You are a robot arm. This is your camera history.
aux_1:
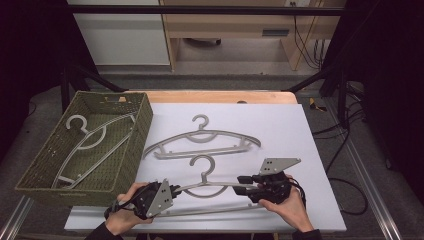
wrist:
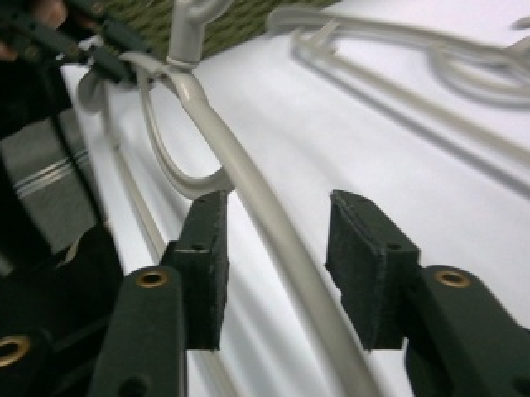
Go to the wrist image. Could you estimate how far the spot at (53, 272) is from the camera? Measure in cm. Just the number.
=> 35.5
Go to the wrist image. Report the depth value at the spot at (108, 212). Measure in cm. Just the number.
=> 28.1
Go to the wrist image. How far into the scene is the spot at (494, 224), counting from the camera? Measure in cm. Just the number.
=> 22.5
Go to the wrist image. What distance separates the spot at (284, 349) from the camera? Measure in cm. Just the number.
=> 19.7
